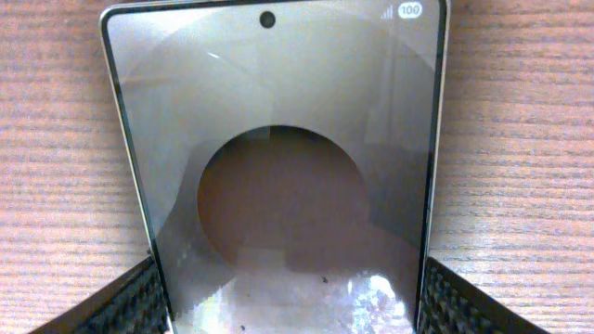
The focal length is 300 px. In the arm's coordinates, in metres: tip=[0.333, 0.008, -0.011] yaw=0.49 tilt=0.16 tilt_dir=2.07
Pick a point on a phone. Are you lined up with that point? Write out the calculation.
Phone: at (277, 186)
Going straight down, the gripper lands at: (296, 274)
Gap right in the picture ≈ -0.005 m
Gap up in the picture ≈ 0.030 m
Picture right, in the arm's axes = (cos(yaw), sin(yaw)) = (cos(0.49), sin(0.49)) = (0.882, 0.471)
Picture up, in the arm's axes = (-sin(yaw), cos(yaw)) = (-0.471, 0.882)
Move = gap right × picture right + gap up × picture up = -0.005 × (0.882, 0.471) + 0.030 × (-0.471, 0.882) = (-0.019, 0.024) m
Goal = tip + move = (0.333, 0.008) + (-0.019, 0.024) = (0.314, 0.032) m
Length of the move = √((-0.019)² + 0.024²) = 0.031 m
Lined up (within 0.02 m)? 0.031 ≥ 0.02, so no
